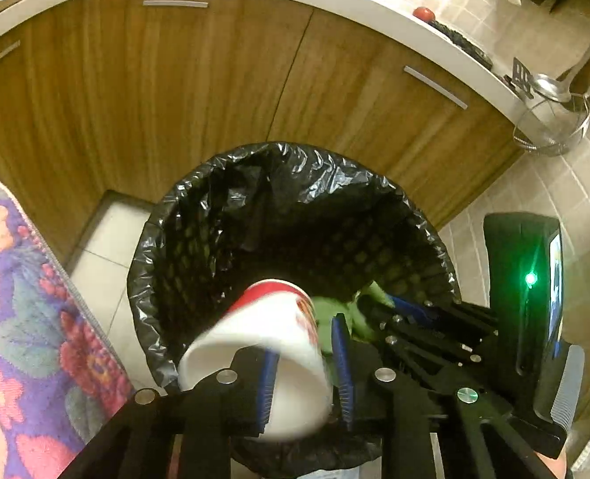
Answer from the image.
(1) camera to the black-lined bin at [290, 195] distance pls
Report lengths in m.
Solution: about 0.259 meters
(2) How much farther into the scene does the surface at [103, 271] lie than the surface at [385, 316] in m?
Solution: about 0.570 meters
(3) what depth is the surface at [84, 267] at
Report lengths in m.
Solution: about 0.729 meters
(4) What's the range from the camera to the surface at [276, 128] in m?
Solution: about 0.536 meters
(5) Can you measure the surface at [103, 271] to the black-lined bin at [290, 195] in m?
Solution: about 0.824 meters
